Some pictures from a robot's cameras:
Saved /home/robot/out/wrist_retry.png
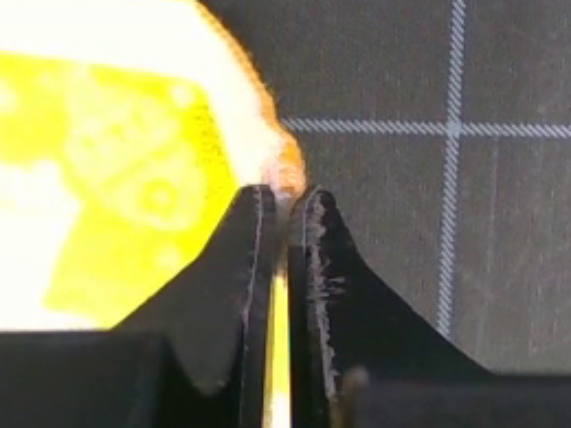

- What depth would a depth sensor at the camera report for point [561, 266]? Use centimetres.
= 22.1
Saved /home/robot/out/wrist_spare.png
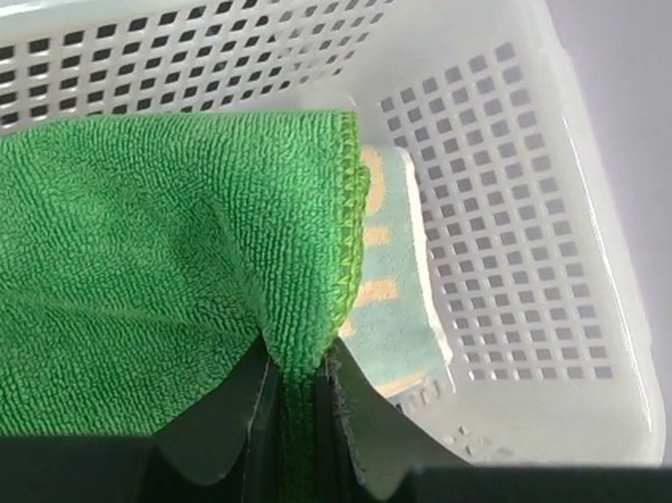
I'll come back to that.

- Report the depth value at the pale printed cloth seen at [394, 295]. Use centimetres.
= 31.0
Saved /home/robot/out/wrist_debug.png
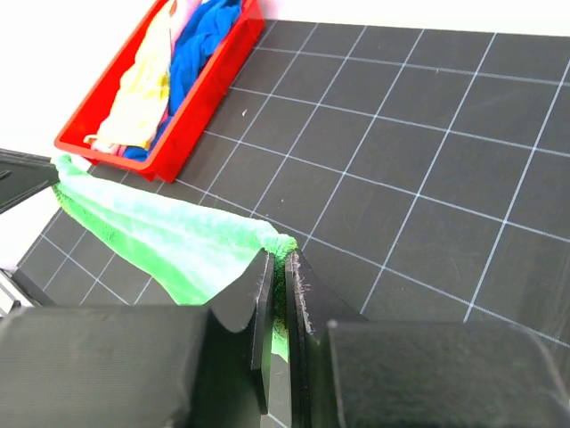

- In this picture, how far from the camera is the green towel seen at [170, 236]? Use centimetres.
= 18.8
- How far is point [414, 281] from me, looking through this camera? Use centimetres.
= 41.4
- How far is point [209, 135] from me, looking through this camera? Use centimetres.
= 65.2
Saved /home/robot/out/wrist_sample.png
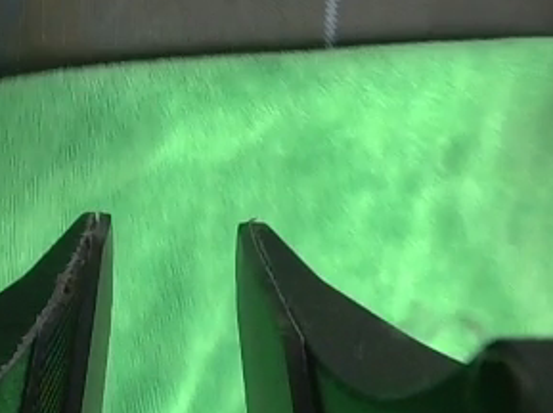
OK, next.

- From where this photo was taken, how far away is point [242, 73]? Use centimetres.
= 21.0
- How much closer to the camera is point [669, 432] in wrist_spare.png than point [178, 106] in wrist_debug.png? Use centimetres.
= 32.8
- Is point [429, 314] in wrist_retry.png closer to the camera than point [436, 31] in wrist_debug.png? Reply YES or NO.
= YES
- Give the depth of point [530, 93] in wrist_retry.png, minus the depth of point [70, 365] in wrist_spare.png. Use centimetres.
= 6.0
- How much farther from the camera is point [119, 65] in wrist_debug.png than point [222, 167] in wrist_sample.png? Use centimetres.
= 53.4
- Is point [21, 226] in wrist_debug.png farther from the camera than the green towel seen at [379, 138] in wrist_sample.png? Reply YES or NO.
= YES
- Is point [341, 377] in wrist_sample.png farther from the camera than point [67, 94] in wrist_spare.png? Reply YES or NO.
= NO
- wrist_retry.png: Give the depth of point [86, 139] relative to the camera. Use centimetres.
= 21.4
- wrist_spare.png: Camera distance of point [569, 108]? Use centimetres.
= 27.8
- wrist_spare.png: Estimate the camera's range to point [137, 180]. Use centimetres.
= 14.3
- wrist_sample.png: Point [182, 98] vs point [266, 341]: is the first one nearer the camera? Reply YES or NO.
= NO
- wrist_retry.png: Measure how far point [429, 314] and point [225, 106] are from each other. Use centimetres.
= 7.5
